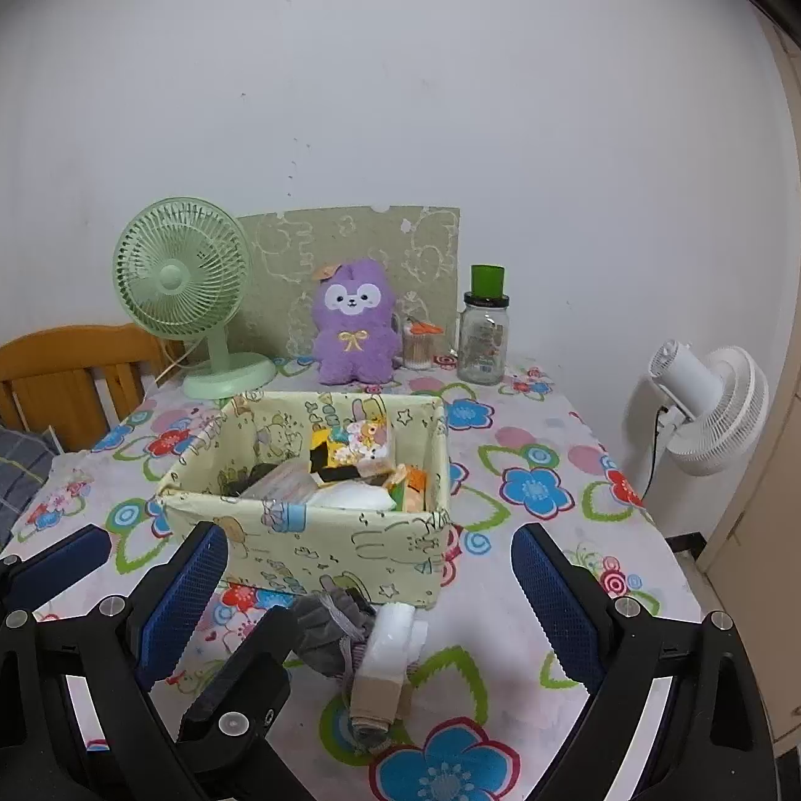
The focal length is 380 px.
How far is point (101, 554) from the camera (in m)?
0.12
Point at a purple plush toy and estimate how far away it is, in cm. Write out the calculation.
Location: (353, 326)
Edge pixels: (315, 322), (394, 322)
Span in the image = 394 - 315 = 79 px
True span: about 12.8 cm
Depth = focal length * true span / span in the image = 380 * 12.8 / 79 = 61.6 cm
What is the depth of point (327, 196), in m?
0.58
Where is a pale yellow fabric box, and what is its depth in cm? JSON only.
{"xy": [309, 543], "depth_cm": 22.1}
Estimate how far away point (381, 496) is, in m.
0.27
